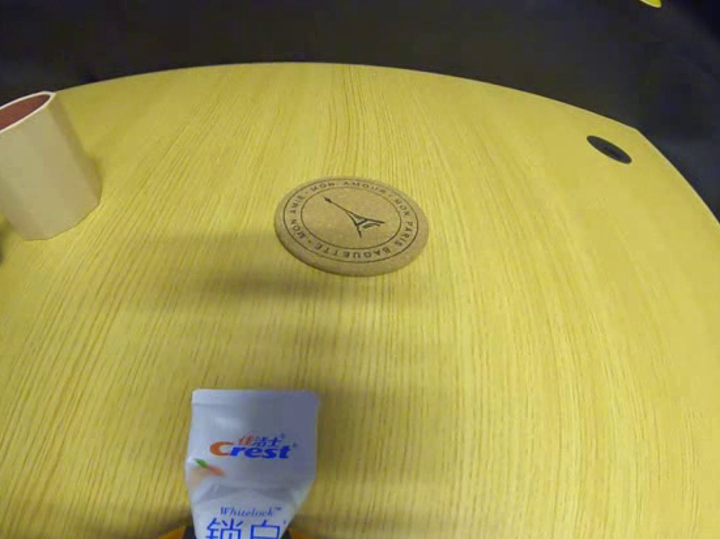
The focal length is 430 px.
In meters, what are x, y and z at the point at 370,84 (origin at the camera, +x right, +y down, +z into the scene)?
(0.028, -0.240, 0.442)

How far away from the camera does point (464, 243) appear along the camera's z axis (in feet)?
0.827

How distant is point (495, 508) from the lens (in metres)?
0.142

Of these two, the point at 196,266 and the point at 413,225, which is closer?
the point at 196,266

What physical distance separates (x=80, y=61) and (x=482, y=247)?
0.561 m

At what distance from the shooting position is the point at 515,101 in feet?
1.526

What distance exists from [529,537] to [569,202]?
274 mm

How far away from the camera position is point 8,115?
0.656 ft

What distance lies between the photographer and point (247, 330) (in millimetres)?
188

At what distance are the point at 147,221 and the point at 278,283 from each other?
104 millimetres

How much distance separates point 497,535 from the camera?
0.134 m

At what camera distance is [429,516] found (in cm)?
13.7

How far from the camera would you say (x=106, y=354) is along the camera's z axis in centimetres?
16.9

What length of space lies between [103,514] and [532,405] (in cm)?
19.7

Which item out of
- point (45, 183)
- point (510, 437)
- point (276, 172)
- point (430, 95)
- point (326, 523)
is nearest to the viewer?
point (326, 523)

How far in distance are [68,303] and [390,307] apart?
172mm

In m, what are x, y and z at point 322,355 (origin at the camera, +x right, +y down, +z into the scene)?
(-0.016, 0.043, 0.183)

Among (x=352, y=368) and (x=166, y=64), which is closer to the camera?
(x=352, y=368)

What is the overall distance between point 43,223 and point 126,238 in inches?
2.39

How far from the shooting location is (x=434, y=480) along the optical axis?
0.148 meters

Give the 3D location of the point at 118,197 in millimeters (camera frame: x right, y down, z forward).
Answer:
(-161, -65, 257)

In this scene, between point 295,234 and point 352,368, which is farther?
point 295,234

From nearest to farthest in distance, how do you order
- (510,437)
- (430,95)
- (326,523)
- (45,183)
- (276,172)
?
(326,523) → (510,437) → (45,183) → (276,172) → (430,95)
